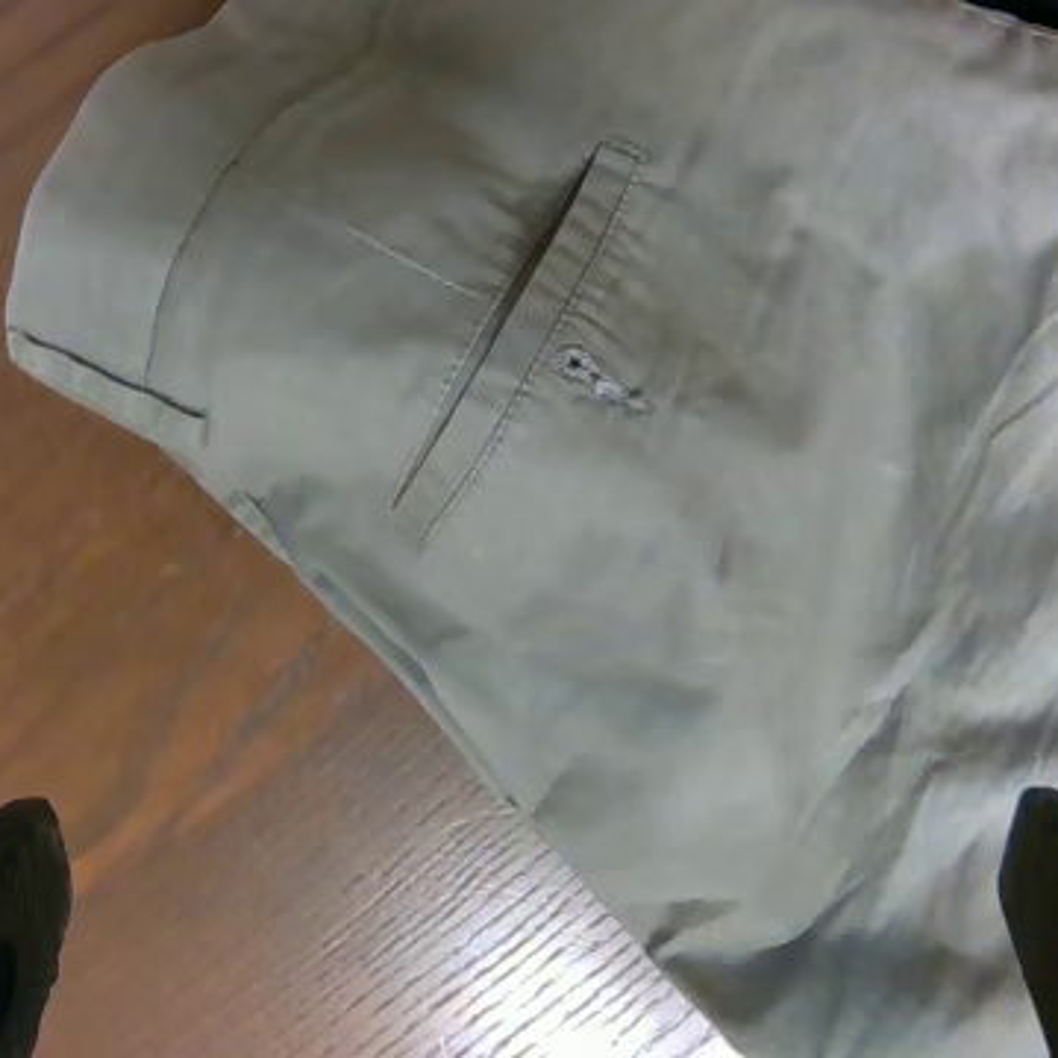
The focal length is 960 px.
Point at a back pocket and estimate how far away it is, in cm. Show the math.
Pixel: (539, 295)
Edges: (407, 526), (624, 146)
Size in the image = sqrt((624 - 407)^2 + (526 - 146)^2) = 438 px
Physical size ≈ 10.7 cm
Depth = focal length * physical size / size in the image = 960 * 10.7 / 438 = 23.5 cm
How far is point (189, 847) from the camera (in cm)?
29.2
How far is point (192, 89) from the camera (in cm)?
21.7
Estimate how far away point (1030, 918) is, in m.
0.09
